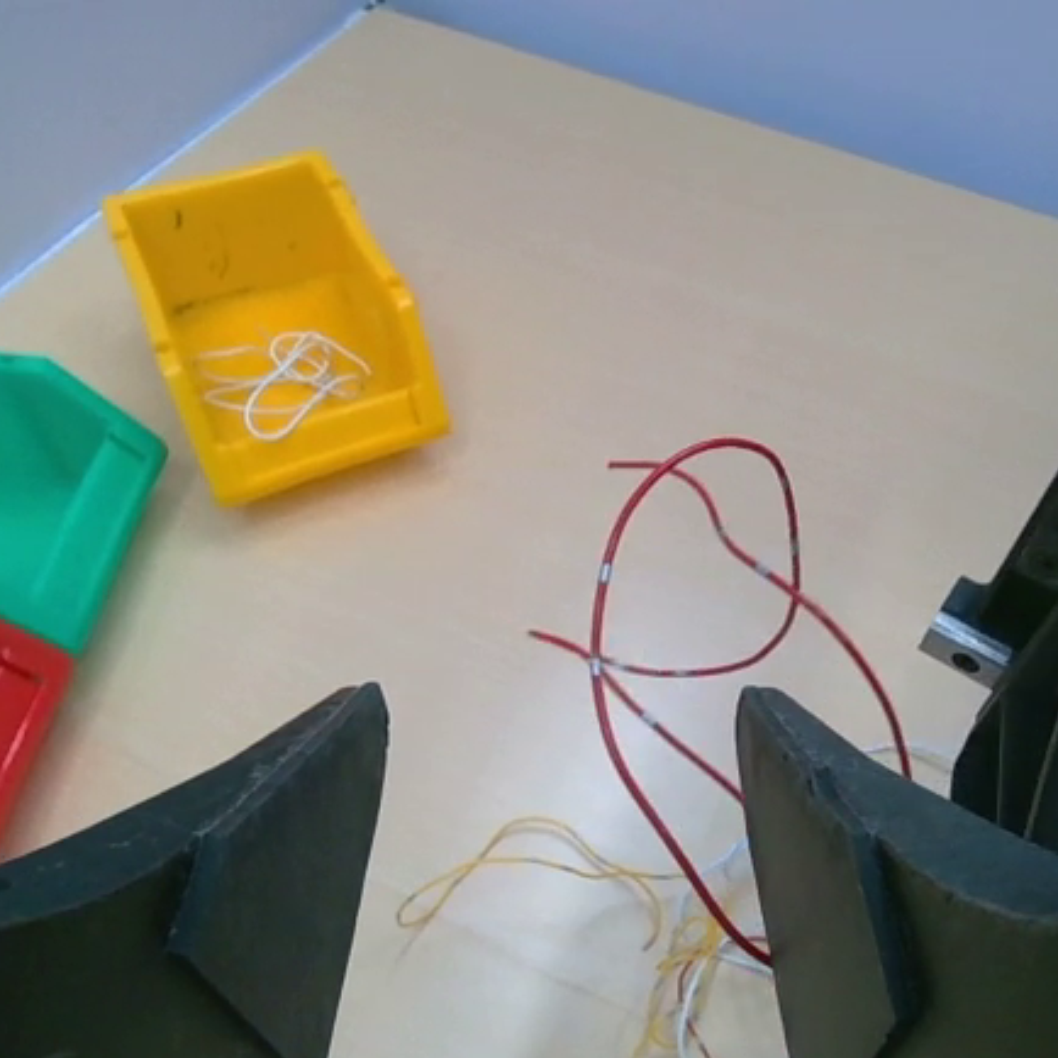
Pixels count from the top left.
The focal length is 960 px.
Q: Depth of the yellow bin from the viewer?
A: 21.5 in
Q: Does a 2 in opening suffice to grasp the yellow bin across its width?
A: no
